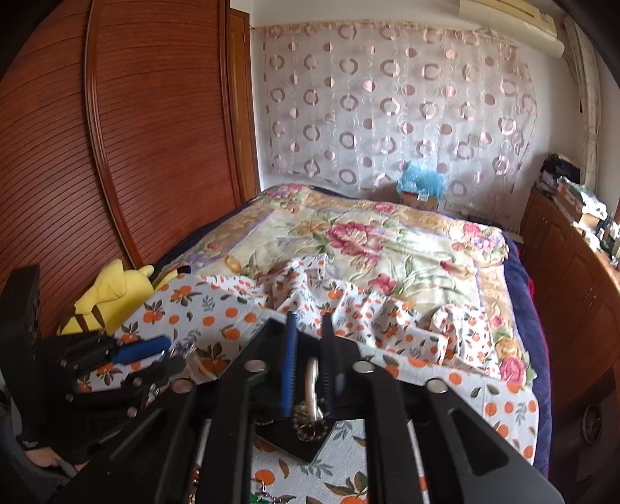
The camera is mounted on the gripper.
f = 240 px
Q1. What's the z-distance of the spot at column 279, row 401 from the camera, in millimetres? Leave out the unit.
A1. 65

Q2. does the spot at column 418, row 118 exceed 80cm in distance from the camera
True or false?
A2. True

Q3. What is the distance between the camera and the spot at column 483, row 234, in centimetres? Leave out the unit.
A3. 100.3

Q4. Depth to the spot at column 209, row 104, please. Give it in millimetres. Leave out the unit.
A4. 879

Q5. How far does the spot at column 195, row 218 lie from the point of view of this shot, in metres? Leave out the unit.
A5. 1.052

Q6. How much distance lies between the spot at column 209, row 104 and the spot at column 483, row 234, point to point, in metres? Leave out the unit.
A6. 1.517

